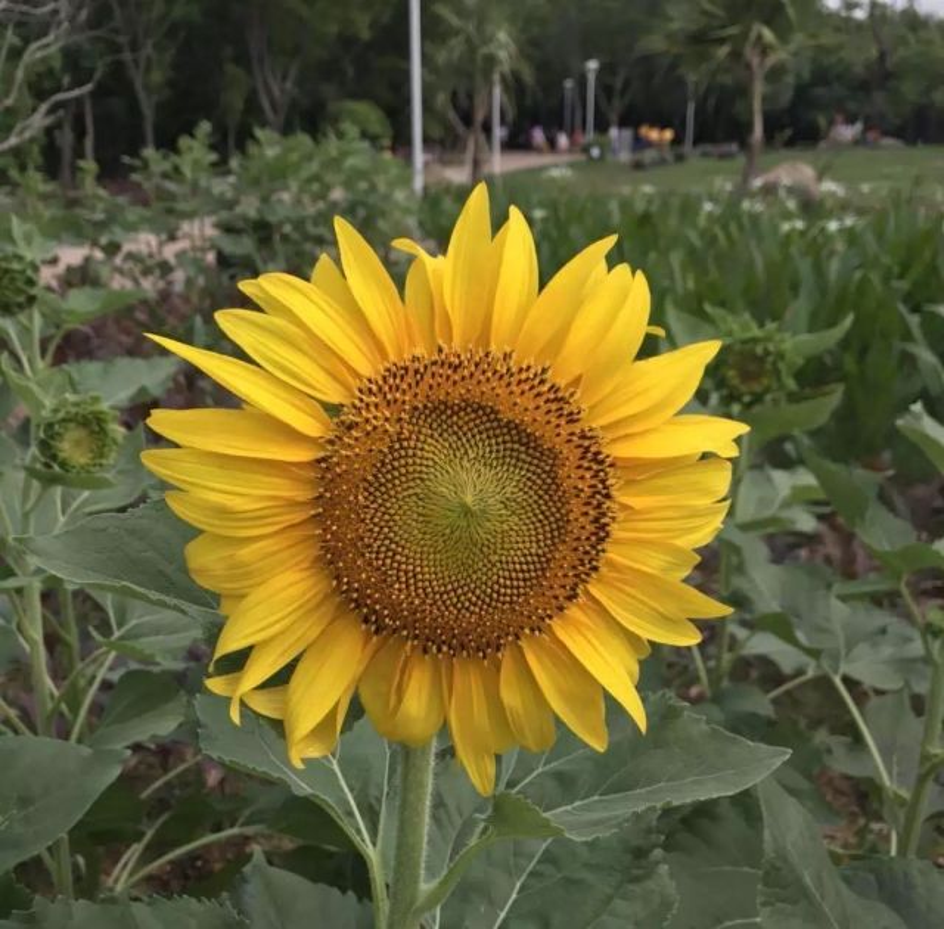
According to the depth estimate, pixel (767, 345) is nine hundred fifty-eight millimetres from the camera.
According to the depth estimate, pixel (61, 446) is eight hundred forty-six millimetres from the camera.
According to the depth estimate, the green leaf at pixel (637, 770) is seven hundred twenty-seven millimetres from the camera.
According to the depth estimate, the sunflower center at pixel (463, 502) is six hundred eighty-six millimetres from the camera.
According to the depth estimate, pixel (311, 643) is six hundred eighty-seven millimetres from the camera.
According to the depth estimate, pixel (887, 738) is eight hundred eighty-three millimetres from the camera.
